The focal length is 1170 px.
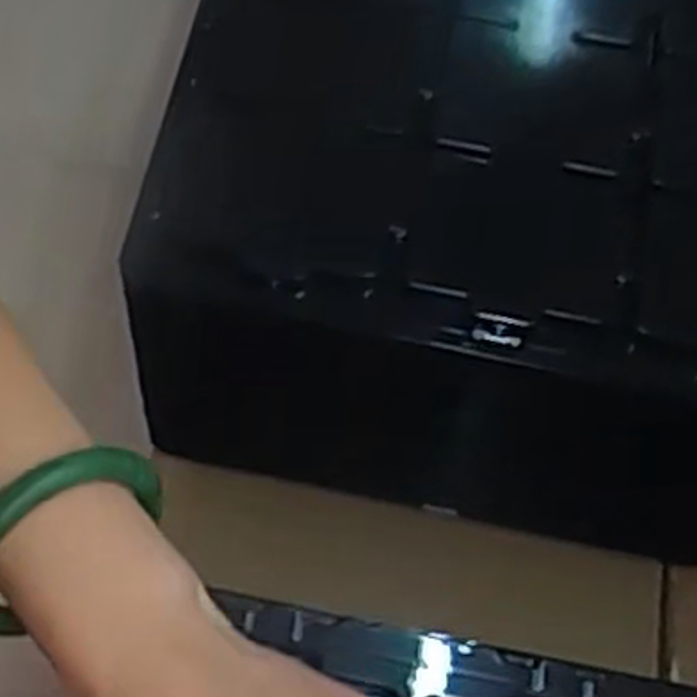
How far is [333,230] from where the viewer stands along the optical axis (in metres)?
0.531

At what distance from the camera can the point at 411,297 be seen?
0.530 meters

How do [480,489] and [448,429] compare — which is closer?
[448,429]

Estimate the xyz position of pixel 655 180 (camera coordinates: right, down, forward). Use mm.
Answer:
(143, -78, 561)

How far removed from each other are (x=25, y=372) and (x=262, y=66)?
255 mm

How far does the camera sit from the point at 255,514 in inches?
26.88

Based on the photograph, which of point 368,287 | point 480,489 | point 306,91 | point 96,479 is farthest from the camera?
point 480,489

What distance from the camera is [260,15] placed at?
59.8 centimetres

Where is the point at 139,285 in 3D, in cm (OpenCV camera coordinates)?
(-9.5, -2.8, 52.3)

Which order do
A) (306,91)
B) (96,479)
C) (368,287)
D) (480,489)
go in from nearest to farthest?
(96,479) → (368,287) → (306,91) → (480,489)

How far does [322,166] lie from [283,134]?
0.030 meters

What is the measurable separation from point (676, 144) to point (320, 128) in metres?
0.169

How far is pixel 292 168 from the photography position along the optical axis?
0.555 m

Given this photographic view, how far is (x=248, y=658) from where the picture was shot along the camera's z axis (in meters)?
0.386

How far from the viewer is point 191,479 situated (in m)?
0.680

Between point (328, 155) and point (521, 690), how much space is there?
0.260m

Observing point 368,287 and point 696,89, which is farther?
point 696,89

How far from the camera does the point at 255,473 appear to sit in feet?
2.232

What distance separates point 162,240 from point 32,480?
0.190 meters

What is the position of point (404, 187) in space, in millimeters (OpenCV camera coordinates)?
(25, -74, 547)

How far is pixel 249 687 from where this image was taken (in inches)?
14.80

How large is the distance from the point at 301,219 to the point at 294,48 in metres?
0.108
